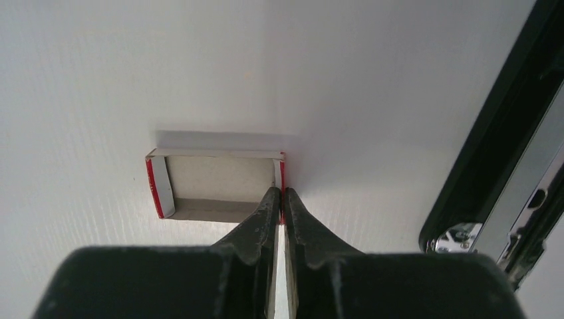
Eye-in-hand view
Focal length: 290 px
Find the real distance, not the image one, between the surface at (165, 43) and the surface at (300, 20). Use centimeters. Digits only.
6
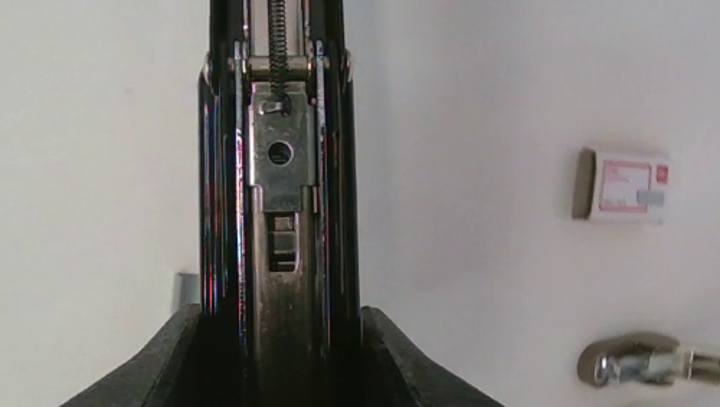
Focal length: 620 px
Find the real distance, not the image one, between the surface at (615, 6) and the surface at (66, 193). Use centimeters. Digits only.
30
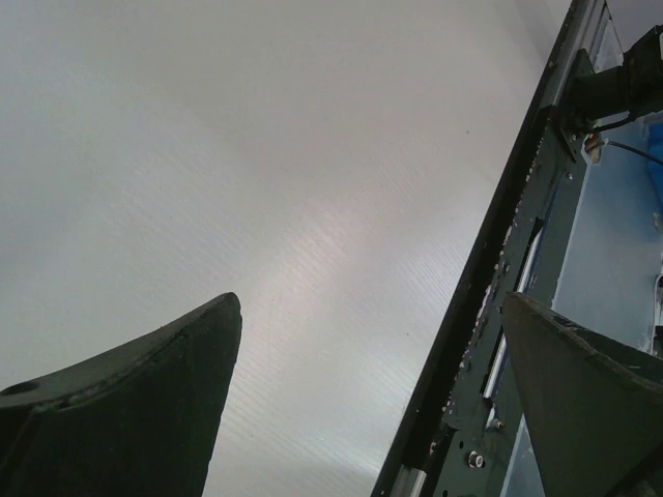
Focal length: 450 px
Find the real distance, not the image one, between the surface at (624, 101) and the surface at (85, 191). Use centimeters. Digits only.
62
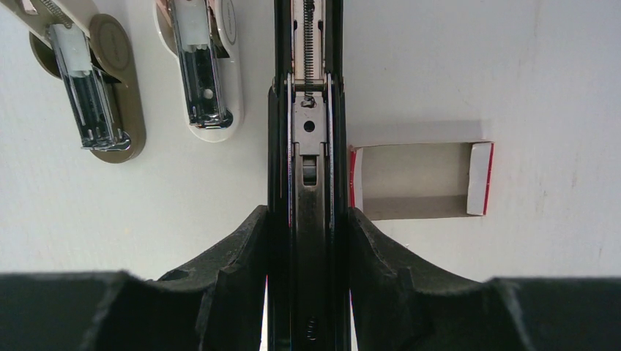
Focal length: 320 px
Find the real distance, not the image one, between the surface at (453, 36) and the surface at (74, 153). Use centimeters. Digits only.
20
